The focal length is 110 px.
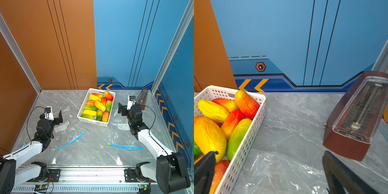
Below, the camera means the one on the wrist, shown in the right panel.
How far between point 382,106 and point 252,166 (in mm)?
314

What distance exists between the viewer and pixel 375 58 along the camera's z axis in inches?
18.40

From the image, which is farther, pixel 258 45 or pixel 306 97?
pixel 306 97

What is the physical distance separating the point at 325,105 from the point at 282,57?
24.4 cm

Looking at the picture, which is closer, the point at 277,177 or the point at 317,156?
the point at 277,177

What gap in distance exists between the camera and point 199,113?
0.34m

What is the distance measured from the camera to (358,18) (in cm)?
37.8

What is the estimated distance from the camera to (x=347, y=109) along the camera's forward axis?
27.2 centimetres

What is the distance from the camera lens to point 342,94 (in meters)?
0.52

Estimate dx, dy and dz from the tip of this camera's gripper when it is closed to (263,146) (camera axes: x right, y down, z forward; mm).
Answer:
(-66, 90, 225)

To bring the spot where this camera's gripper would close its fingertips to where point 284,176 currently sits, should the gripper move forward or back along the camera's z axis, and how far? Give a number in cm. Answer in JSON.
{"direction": "forward", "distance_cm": 18.0}

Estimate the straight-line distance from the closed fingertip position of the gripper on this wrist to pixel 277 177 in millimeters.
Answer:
223

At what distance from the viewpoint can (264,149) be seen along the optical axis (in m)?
0.31

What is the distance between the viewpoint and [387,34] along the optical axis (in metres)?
0.42

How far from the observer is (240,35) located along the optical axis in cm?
36.5

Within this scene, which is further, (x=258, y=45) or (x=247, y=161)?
(x=258, y=45)

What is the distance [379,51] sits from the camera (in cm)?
45.2

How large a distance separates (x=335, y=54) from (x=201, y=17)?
1.620 feet

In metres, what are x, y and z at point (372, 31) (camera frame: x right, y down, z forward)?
(0.255, -0.198, 0.406)

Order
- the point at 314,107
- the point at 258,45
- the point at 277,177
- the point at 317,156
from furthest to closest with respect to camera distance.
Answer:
the point at 314,107 > the point at 258,45 > the point at 317,156 > the point at 277,177

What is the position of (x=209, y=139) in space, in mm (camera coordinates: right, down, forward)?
(-196, 97, 231)

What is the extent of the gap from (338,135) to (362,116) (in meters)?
0.07

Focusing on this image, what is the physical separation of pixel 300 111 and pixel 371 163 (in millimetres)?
221

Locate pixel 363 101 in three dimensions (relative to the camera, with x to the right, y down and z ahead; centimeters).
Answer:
(13.9, 0.8, 25.1)

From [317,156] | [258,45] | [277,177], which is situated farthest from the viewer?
[258,45]

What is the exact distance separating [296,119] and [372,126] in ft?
0.66

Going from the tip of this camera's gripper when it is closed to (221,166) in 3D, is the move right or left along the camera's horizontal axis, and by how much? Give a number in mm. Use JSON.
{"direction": "left", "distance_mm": 142}
